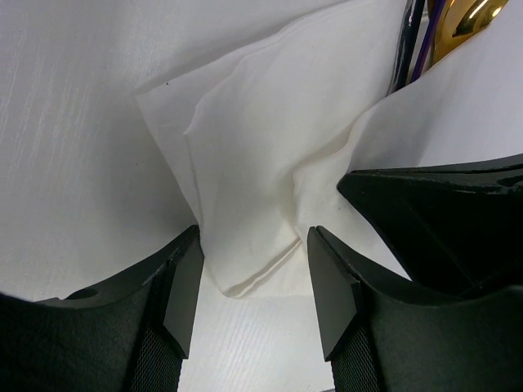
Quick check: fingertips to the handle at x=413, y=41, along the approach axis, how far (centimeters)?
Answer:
8.7 centimeters
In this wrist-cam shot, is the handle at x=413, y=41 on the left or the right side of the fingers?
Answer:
right
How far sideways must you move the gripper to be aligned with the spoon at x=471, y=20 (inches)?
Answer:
right: 4.4 inches
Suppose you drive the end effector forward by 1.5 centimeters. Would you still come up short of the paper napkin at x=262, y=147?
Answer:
yes
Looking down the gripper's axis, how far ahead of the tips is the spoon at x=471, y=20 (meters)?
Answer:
0.091 meters
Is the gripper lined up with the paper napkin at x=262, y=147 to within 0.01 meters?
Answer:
no
